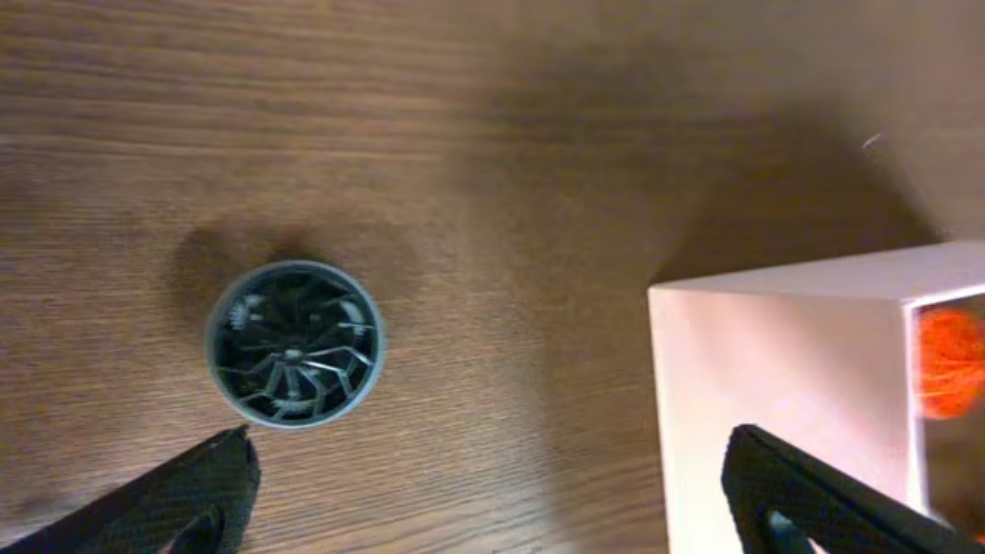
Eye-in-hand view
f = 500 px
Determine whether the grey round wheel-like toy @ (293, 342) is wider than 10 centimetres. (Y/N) N
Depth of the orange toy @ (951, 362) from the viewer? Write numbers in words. Twenty-two centimetres
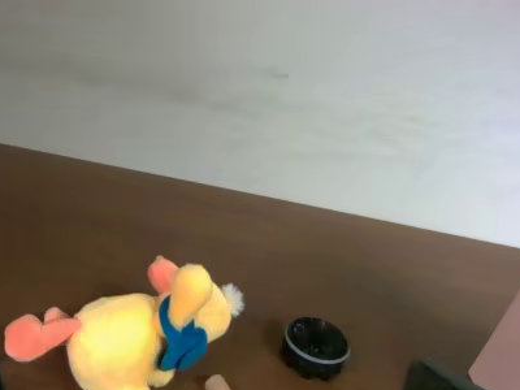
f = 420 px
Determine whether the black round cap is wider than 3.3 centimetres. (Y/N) Y
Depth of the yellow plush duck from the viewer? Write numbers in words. Twenty-six centimetres
